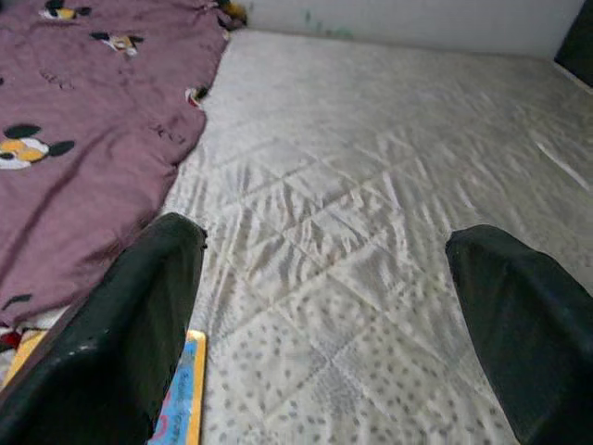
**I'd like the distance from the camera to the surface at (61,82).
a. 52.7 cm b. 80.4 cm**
b.

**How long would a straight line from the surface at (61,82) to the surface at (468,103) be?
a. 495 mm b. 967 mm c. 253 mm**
b.

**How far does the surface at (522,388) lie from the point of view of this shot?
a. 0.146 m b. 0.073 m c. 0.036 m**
b.

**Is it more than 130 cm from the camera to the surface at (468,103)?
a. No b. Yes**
a.

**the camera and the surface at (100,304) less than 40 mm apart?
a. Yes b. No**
b.

